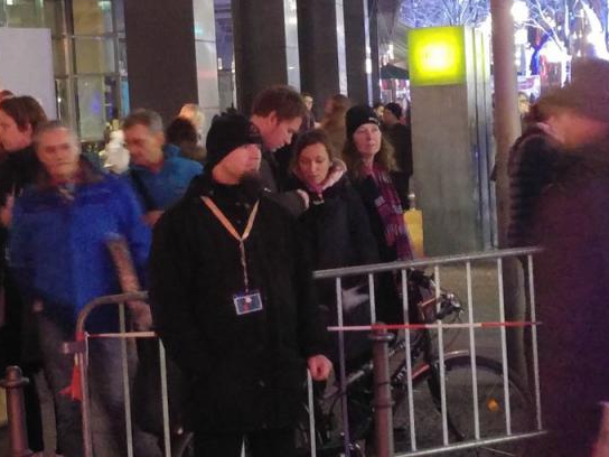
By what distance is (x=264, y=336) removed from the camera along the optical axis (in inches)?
217

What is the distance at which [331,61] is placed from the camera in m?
32.2

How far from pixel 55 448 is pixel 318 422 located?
2074 mm

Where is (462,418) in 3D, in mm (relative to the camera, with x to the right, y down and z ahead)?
(848, 1016, 7745)

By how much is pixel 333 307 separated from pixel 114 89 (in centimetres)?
2971

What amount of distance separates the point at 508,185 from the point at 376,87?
38067 millimetres

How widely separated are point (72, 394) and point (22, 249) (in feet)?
2.47

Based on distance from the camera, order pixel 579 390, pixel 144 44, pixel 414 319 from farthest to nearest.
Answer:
1. pixel 144 44
2. pixel 414 319
3. pixel 579 390

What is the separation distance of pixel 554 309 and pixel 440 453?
3.51 meters

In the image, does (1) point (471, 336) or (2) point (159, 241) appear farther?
(1) point (471, 336)

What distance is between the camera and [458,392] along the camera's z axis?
25.0ft

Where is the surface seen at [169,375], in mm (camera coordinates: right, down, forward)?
(-624, 681, 6660)

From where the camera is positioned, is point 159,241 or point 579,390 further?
point 159,241

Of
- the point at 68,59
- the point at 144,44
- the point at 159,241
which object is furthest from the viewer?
the point at 68,59

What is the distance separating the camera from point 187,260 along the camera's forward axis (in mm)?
5534

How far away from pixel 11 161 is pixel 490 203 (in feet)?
31.0

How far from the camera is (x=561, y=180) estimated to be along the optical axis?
4.71 meters

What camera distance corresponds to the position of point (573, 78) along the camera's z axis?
4.37 m

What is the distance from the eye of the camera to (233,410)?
5403 mm

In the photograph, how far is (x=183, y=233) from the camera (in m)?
5.55

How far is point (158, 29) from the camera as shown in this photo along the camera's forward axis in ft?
63.7

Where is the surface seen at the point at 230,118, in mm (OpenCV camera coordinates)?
(-300, -444, 5805)

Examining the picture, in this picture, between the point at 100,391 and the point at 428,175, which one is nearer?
the point at 100,391
